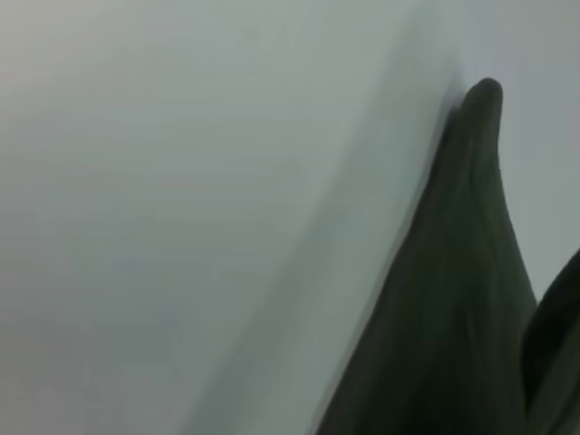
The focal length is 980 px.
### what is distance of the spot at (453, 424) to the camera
Depth: 25.1 cm.

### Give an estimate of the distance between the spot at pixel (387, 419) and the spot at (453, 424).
Around 2.7 cm.

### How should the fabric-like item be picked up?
Pinch a loose fold gently and lift it slowly so it doesn't snag.

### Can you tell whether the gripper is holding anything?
No, no gripper fingers can be clearly made out, so it isn't clear whether anything is held.

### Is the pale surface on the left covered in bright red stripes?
No, it's plain, with only soft shading.

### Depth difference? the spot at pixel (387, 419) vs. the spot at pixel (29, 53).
Estimated 8.8 cm.

